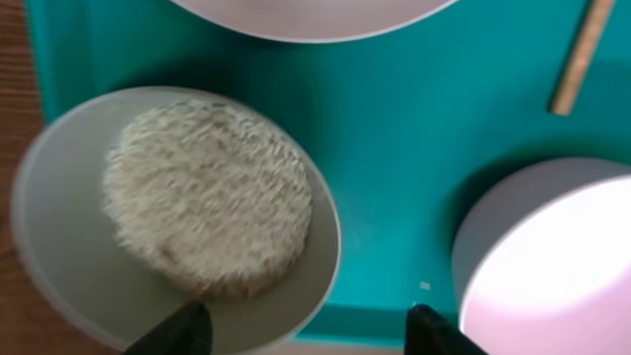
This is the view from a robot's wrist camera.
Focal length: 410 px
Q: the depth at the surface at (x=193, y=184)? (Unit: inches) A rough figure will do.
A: 7 in
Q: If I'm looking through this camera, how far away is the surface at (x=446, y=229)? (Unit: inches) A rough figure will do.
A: 8 in
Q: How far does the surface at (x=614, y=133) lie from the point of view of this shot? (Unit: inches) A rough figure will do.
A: 7 in
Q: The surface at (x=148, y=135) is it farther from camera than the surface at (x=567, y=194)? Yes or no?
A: yes
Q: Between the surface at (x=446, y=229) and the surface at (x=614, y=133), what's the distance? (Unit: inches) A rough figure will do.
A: 3 in
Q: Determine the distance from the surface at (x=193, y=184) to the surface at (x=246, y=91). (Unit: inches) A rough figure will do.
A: 2 in
